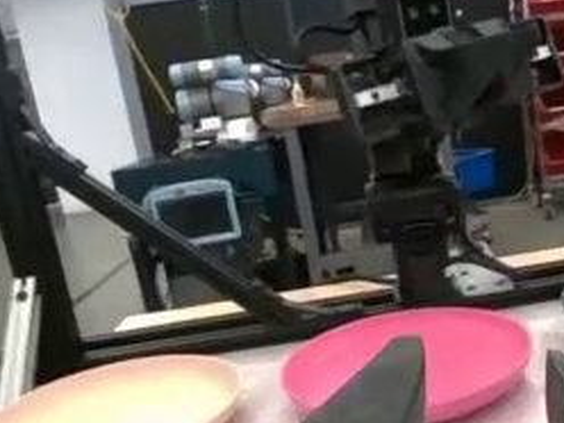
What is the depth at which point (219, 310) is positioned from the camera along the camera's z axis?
80.7cm

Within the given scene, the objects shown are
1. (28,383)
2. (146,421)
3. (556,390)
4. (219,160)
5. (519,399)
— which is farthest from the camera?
(219,160)

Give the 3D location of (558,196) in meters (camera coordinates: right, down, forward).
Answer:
(1.419, -0.078, 3.613)

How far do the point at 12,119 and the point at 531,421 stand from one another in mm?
505

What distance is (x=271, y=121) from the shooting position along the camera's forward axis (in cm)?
271.8

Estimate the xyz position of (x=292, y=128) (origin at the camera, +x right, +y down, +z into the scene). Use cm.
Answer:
(4.9, -30.7, 277.7)

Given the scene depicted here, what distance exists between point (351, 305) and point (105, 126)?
4312mm

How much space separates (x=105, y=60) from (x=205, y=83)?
2259mm

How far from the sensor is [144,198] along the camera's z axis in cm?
259.7

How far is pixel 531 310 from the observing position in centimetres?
66.3

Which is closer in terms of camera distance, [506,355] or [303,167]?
[506,355]

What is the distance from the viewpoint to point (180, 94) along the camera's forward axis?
2.769 meters

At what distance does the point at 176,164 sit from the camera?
2676 mm

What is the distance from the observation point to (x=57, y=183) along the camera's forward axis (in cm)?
70.6

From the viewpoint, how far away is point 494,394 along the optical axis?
0.483 m

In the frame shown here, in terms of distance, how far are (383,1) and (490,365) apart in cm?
28.5

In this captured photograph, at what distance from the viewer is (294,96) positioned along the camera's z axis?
2.900 metres

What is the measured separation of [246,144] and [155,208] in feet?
1.289

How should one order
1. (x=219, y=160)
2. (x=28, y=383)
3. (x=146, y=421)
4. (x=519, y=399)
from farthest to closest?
(x=219, y=160) → (x=28, y=383) → (x=146, y=421) → (x=519, y=399)

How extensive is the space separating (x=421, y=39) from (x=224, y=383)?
302 mm

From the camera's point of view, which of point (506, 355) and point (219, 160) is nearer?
point (506, 355)

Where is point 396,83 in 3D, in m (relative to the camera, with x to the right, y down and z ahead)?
(0.080, -0.088, 0.504)

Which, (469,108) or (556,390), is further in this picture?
(469,108)
